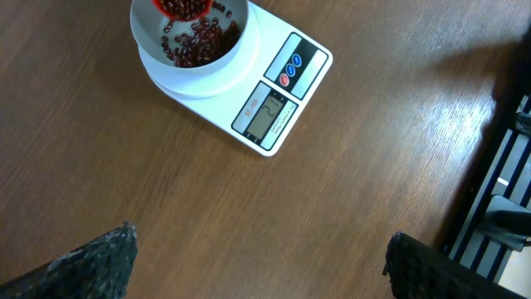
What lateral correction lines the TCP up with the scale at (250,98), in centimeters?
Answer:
1.9 centimeters left
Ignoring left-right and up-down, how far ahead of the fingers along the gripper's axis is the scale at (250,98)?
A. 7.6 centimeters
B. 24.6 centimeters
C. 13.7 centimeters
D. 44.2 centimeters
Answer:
B.
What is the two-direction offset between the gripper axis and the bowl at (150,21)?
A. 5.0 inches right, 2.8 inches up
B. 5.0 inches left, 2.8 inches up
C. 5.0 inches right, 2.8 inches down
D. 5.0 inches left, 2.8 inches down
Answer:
B.
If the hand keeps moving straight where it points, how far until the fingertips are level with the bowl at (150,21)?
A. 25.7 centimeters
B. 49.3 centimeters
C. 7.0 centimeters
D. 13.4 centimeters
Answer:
A.
